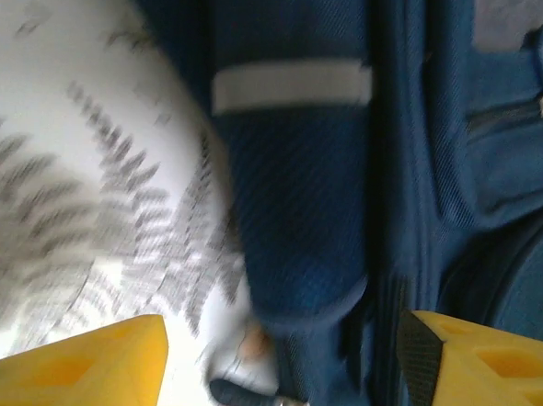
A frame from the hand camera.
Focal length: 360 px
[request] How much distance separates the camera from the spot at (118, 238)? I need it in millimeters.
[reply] About 115 mm.
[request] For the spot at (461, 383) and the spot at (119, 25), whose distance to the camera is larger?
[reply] The spot at (119, 25).
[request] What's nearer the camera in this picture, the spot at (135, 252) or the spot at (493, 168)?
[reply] The spot at (135, 252).
